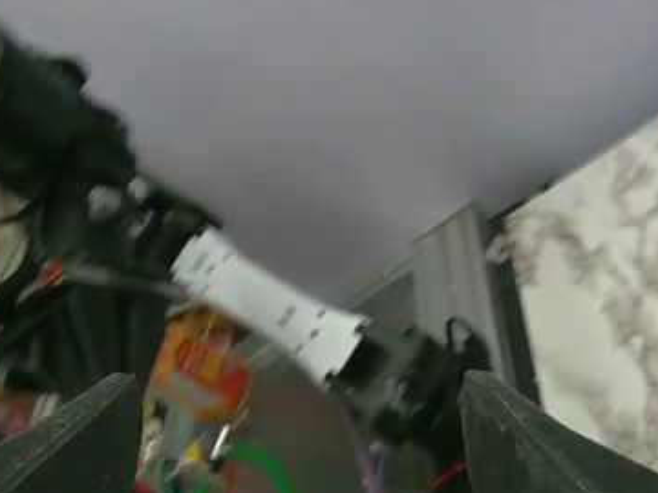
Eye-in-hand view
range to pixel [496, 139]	77cm
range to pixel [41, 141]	36cm
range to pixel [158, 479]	100cm
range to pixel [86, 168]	39cm
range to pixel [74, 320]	34cm
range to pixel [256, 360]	99cm
